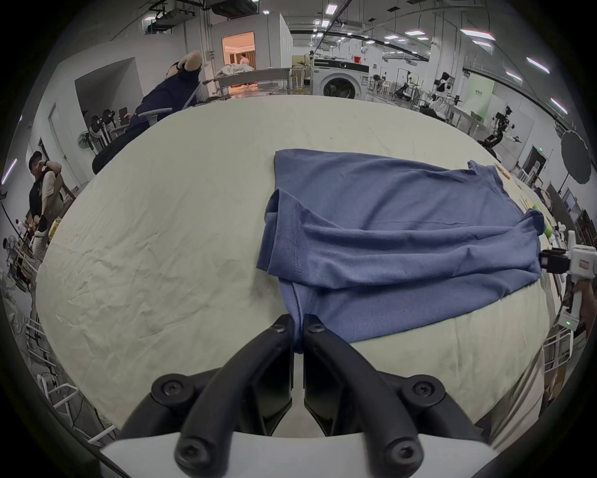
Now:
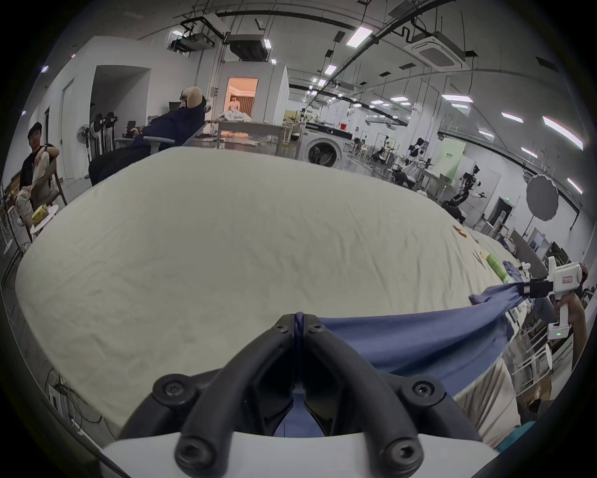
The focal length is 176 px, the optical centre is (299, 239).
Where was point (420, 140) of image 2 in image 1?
[445, 74]
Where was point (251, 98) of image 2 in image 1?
[252, 51]
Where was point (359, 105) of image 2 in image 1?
[372, 42]
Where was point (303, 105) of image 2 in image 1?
[311, 49]
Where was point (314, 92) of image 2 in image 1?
[320, 34]
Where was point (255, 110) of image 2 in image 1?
[259, 61]
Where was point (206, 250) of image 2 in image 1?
[182, 203]
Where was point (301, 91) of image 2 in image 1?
[305, 35]
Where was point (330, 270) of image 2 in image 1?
[347, 207]
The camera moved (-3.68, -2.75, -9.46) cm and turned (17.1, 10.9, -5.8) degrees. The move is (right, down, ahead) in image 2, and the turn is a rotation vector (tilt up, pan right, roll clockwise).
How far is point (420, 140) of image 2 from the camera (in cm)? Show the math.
In image 1: (445, 74)
Lens distortion: too large to triangulate
Depth: about 373.8 cm
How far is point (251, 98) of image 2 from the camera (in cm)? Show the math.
In image 1: (252, 51)
Lens distortion: too large to triangulate
Depth: about 521.5 cm
